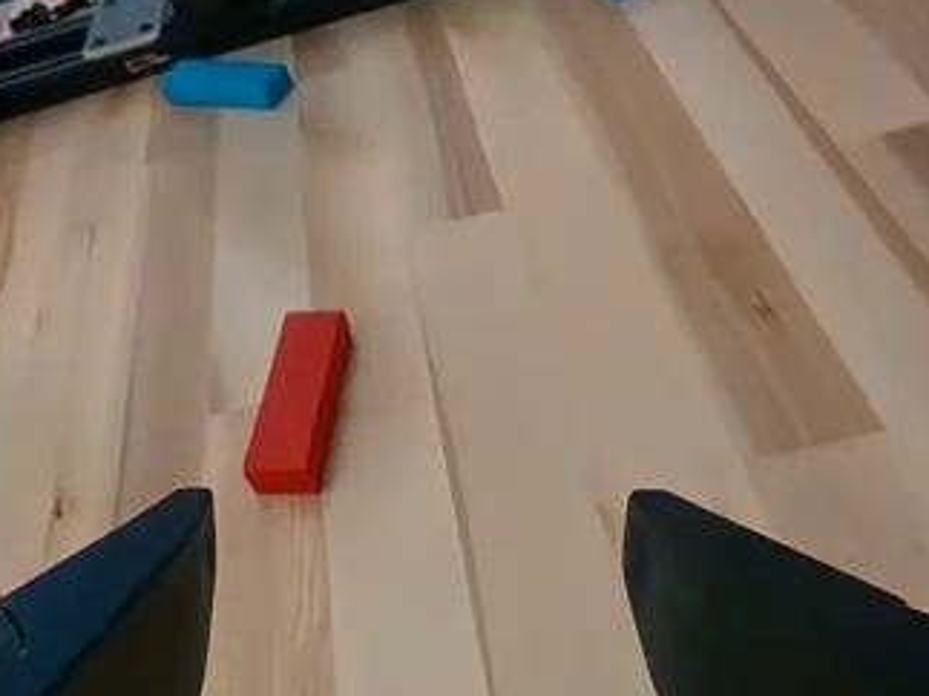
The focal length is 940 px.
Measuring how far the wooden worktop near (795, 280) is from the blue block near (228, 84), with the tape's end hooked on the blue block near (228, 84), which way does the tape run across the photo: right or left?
right
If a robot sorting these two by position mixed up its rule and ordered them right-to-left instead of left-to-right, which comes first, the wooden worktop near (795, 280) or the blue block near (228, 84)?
the wooden worktop
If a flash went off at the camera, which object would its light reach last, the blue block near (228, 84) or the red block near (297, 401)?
the blue block
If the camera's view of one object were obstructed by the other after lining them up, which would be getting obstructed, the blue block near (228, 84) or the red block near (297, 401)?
the blue block
